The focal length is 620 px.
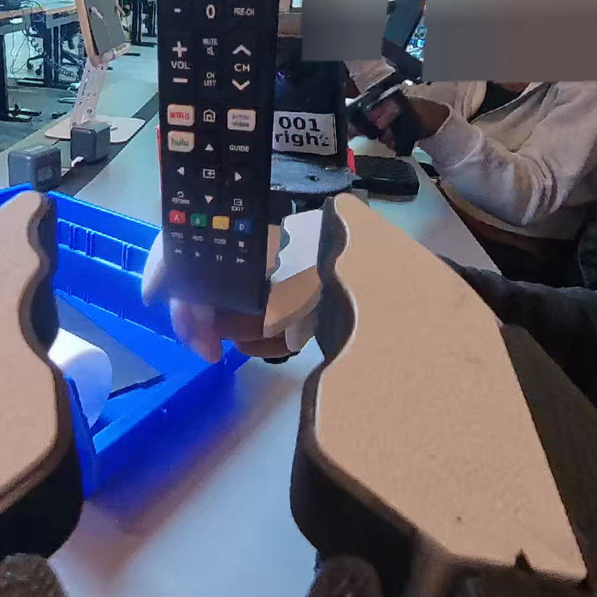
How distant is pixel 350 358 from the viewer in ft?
0.291

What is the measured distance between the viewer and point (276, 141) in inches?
14.47

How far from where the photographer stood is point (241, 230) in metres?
0.241

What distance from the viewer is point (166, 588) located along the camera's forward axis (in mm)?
356

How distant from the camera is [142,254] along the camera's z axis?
0.554 m

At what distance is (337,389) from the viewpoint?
0.084 metres
